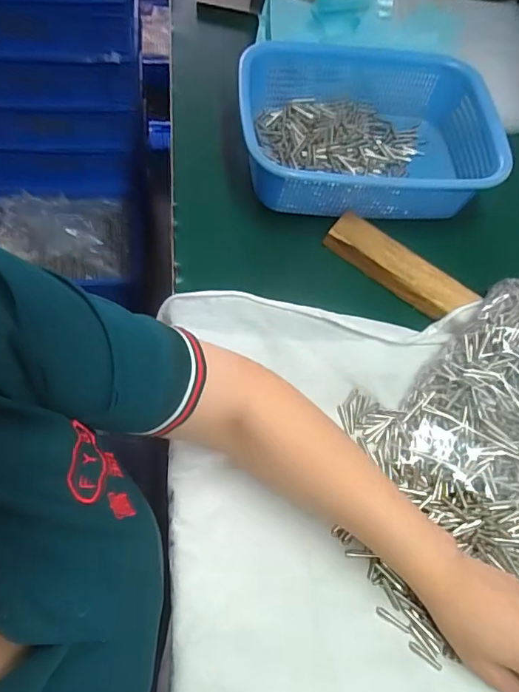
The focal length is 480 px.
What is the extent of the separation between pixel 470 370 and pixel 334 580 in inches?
9.20

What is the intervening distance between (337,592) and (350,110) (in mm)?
559

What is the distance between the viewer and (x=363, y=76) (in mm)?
638

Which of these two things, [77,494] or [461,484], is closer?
[77,494]

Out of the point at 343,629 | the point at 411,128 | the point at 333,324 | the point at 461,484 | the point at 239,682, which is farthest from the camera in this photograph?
the point at 411,128

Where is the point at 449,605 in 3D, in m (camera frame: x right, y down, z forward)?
(0.139, 0.195, 0.338)

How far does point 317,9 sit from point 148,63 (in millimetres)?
1152

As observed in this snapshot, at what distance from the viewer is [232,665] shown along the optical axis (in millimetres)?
330

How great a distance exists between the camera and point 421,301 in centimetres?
53.2

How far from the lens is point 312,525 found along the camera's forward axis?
39.1cm

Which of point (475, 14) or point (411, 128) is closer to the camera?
point (411, 128)

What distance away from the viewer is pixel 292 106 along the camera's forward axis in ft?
2.090

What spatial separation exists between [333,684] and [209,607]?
4.39 inches

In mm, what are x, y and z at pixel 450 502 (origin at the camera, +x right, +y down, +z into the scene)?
(167, 144, 419)

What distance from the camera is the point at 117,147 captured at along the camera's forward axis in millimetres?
1209

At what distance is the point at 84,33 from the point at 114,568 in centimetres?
105.0

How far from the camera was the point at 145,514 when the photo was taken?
0.956ft

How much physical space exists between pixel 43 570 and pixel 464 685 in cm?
33.8

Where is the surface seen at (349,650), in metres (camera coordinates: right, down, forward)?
(0.070, 0.245, 0.353)

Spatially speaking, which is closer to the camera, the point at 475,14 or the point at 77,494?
the point at 77,494

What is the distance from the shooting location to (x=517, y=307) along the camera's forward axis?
1.602 ft

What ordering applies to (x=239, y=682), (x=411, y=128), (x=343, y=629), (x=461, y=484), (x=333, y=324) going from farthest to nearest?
(x=411, y=128), (x=333, y=324), (x=461, y=484), (x=343, y=629), (x=239, y=682)

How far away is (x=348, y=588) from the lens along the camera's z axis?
0.376 meters
